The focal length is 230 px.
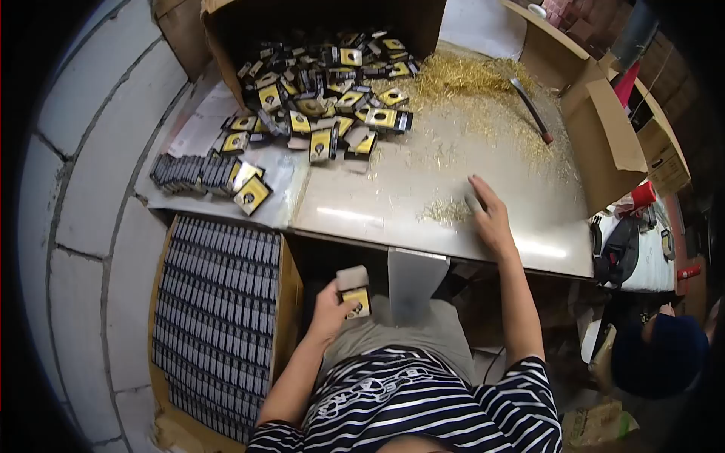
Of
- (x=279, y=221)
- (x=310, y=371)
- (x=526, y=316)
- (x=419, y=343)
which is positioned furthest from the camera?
(x=419, y=343)

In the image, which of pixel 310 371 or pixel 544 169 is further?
pixel 544 169

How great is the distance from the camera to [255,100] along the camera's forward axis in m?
0.48

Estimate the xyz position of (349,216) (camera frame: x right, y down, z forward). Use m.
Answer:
(-0.046, -0.031, 0.435)

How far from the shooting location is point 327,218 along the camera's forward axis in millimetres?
434

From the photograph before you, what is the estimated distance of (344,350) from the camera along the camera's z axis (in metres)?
0.48

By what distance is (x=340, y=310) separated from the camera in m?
0.39

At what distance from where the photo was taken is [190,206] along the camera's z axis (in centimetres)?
43.2

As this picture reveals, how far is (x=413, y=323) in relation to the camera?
544 mm

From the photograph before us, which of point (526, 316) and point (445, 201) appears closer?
point (526, 316)

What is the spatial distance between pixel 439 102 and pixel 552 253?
0.46m

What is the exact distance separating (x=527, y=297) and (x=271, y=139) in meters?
0.62

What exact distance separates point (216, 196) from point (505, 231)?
604mm

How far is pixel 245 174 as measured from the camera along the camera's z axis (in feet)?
1.38

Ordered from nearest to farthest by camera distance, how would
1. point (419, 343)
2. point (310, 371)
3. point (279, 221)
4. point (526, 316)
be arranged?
1. point (526, 316)
2. point (310, 371)
3. point (279, 221)
4. point (419, 343)

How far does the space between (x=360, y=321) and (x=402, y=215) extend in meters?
0.29

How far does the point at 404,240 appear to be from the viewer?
1.388 feet

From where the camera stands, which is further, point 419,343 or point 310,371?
point 419,343

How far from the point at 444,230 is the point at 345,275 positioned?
201 millimetres

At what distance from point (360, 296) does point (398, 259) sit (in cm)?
10.0

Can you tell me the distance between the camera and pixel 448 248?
41.4cm

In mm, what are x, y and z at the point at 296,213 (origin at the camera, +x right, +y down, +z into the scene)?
(-153, -39, 439)

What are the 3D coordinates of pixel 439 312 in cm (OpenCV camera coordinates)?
(16.5, 20.1, 54.6)
